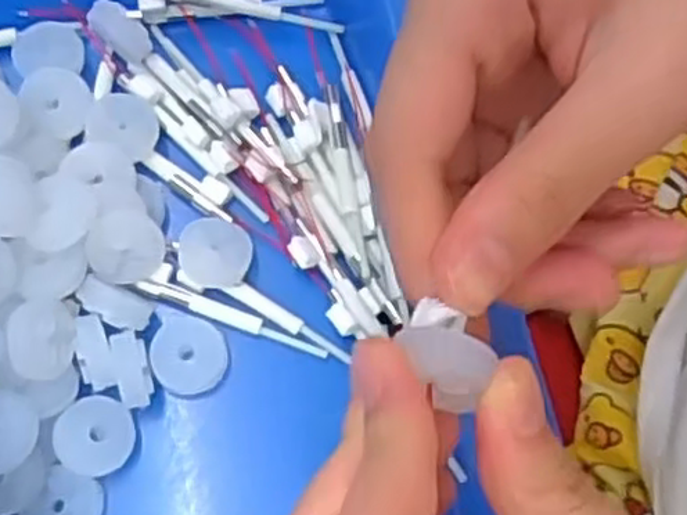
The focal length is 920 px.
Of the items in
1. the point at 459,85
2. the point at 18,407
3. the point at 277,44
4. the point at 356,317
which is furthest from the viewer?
the point at 277,44

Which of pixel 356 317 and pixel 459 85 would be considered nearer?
pixel 459 85

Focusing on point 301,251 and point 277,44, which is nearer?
point 301,251

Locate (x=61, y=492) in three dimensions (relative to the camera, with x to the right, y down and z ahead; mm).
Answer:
(-74, 61, 239)

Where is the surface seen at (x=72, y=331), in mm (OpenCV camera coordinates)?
(-71, 19, 240)

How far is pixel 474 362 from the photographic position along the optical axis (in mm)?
165

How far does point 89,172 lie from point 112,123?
0.018 m

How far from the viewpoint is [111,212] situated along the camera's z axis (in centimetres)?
24.7

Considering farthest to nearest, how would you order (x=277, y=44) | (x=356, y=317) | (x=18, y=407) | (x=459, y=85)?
(x=277, y=44) → (x=356, y=317) → (x=18, y=407) → (x=459, y=85)

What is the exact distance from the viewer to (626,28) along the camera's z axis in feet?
0.564

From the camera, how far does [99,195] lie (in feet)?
0.810

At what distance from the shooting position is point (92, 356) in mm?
242

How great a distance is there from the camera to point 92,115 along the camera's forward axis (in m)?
0.268

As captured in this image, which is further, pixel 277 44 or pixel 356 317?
pixel 277 44

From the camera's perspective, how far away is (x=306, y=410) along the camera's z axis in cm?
25.6

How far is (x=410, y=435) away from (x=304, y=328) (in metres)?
0.110

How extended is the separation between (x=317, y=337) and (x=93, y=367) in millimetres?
62

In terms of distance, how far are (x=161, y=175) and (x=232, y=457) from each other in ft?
0.281

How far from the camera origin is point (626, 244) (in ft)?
0.625

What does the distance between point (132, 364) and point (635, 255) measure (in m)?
0.131

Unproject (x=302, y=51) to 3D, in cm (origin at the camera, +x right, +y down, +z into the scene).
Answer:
(-1.3, -6.4, 28.8)

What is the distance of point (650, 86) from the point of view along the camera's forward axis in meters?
0.172

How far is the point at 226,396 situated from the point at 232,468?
2.0 cm
